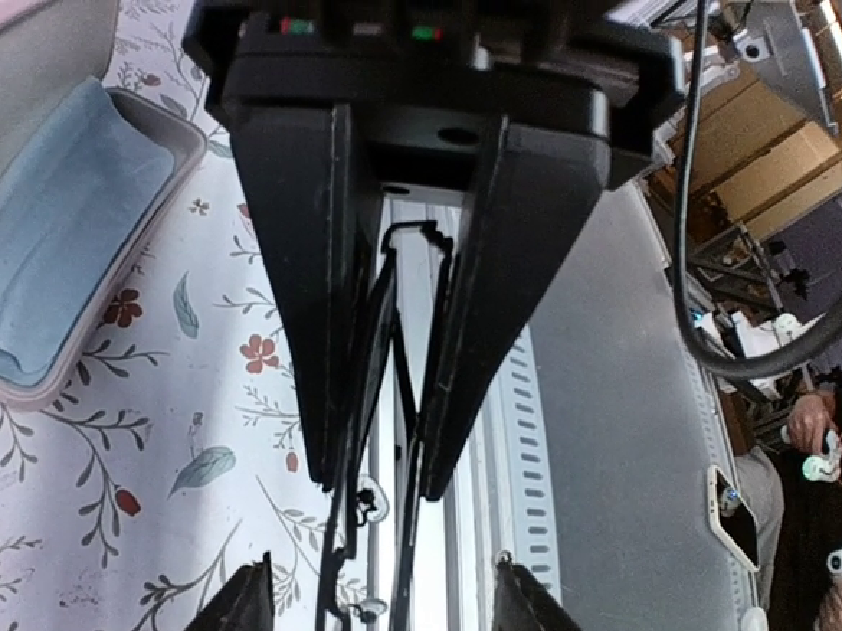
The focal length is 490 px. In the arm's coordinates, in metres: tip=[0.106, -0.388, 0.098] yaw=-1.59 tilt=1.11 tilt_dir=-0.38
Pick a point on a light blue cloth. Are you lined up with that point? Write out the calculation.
Light blue cloth: pixel (6, 298)
Going straight down, the gripper lands at: (237, 589)
Gap right in the image ≈ -0.109 m
Gap up in the image ≈ 0.083 m
Image right, in the arm's axes = (cos(yaw), sin(yaw)) = (cos(-1.59), sin(-1.59)) = (-0.019, -1.000)
Image up, in the arm's axes = (-sin(yaw), cos(yaw)) = (1.000, -0.019)
Move = gap right × image right + gap up × image up = -0.109 × (-0.019, -1.000) + 0.083 × (1.000, -0.019) = (0.085, 0.107) m
Goal = tip + move = (0.106, -0.388) + (0.085, 0.107) = (0.191, -0.281) m
Distance to move = √(0.085² + 0.107²) = 0.137 m
Lined up (within 0.02 m)? 0.137 ≥ 0.02, so no
